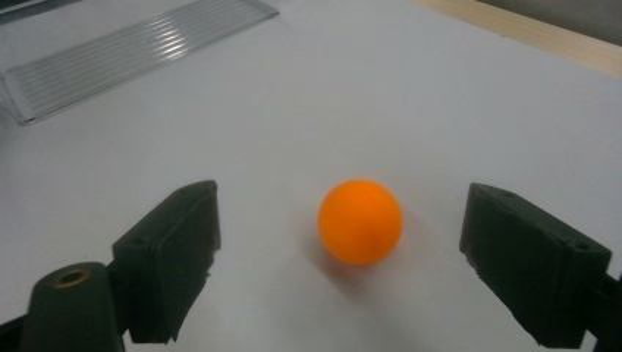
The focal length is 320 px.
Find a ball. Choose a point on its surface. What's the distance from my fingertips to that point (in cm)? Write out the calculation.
Where the fingertips would meet: at (335, 194), depth ≈ 11.2 cm
Ball: at (360, 220), depth ≈ 14.0 cm
Forward = object depth - fingertip depth = 14.0 - 11.2 = 2.8 cm
Right of the fingertips ≈ 1.3 cm
Down from the fingertips ≈ 1.3 cm
Distance = sqrt(forward^2 + right^2 + down^2) = sqrt(2.8^2 + 1.3^2 + 1.3^2) = 3.3 cm
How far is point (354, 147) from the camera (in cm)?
21.4
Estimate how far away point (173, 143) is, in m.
0.23
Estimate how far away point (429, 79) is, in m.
0.26
